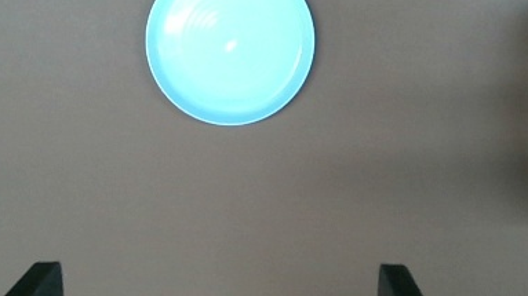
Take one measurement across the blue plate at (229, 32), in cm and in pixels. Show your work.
True size ~ 18.5 cm
Opposite edges: (146, 40), (313, 40)
Size in pixels = 313 - 146 = 167 px
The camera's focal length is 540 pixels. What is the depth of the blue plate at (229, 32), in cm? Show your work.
Distance from the camera = focal length * true size / size in pixels = 540 * 18.5 / 167 = 59.8 cm
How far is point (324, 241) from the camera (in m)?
0.62
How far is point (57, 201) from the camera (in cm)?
62.6
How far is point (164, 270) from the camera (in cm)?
62.7
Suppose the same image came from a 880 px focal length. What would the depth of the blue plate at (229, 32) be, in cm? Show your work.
Distance from the camera = focal length * true size / size in pixels = 880 * 18.5 / 167 = 97.5 cm
